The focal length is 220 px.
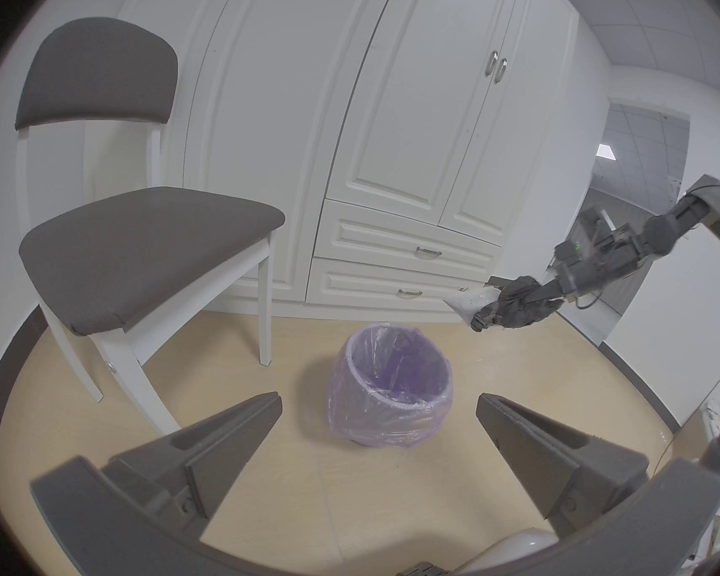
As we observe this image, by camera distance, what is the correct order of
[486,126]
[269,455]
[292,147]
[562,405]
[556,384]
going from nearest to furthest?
[269,455] < [292,147] < [486,126] < [562,405] < [556,384]

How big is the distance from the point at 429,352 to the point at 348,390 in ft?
0.732

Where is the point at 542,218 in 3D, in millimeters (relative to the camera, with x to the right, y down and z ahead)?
(1689, -659, 1577)

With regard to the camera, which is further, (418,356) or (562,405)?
(562,405)

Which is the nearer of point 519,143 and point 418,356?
point 418,356

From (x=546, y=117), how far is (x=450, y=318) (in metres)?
1.015

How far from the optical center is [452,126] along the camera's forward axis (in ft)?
1.772

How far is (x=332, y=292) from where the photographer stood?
77.7 cm

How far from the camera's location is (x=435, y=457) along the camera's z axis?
456 mm

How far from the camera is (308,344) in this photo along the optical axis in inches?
28.14

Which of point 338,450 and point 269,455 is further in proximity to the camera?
point 338,450

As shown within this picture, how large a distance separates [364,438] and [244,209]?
451 millimetres

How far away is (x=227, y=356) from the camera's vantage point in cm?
58.1

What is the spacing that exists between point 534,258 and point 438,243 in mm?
1845

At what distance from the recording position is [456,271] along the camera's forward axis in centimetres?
85.3

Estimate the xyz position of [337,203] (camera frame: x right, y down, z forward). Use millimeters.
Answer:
(-67, -244, 607)

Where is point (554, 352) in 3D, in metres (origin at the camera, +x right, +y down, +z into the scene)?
(1.231, 0.418, 1.044)

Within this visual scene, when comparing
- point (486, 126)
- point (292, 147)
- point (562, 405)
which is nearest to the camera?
point (292, 147)

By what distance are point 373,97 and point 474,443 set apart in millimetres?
1010

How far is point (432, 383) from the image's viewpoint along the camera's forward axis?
1.417 feet

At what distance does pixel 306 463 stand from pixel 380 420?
236mm

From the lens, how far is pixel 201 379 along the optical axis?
0.490 meters

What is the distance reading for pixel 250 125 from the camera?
0.440 meters
